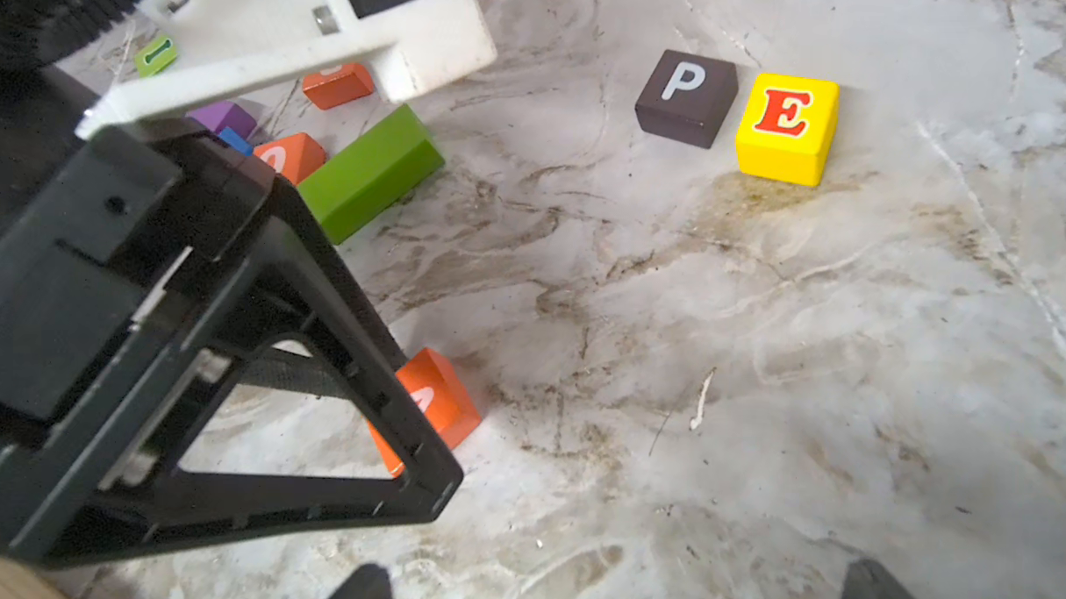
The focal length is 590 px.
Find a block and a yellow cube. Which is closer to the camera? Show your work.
Block: at (686, 98), depth ≈ 22.2 cm
Yellow cube: at (785, 131), depth ≈ 19.8 cm
Depths: 19.8 < 22.2
Answer: yellow cube
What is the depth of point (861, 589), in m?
0.089
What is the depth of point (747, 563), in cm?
16.4
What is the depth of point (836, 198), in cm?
20.4
